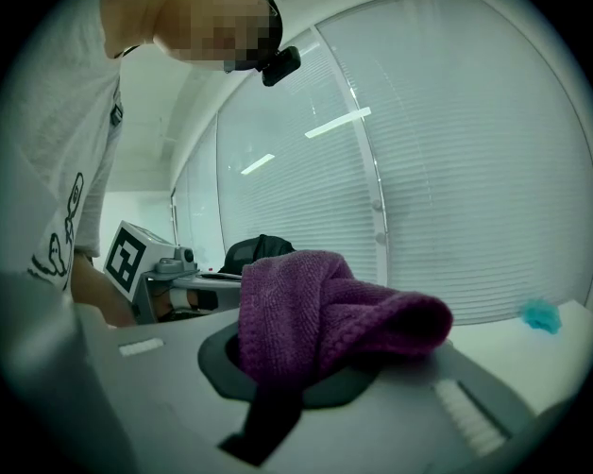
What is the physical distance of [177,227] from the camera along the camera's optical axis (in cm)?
216.1

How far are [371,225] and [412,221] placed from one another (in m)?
0.13

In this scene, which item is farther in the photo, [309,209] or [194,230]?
[194,230]

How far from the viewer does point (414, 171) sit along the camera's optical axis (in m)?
0.34

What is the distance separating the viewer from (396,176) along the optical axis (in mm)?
380

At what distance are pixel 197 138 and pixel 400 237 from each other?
82.18 inches

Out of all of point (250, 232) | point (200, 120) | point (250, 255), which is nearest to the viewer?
point (250, 255)

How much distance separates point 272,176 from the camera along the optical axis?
68.0 cm

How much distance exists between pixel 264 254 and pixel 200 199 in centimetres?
121.3

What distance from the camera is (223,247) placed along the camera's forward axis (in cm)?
106.2

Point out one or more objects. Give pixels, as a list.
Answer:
- cloth [327, 313]

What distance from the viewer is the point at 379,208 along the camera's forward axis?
16.42 inches

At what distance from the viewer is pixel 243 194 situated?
837mm

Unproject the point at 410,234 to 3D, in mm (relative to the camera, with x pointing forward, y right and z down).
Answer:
(383, 361, -4)

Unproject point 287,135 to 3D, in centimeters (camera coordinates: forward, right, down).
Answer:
(59.4, -4.3, -48.7)

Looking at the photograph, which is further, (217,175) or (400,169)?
(217,175)

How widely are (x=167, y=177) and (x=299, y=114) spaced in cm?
361.8

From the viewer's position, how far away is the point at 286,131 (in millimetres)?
593
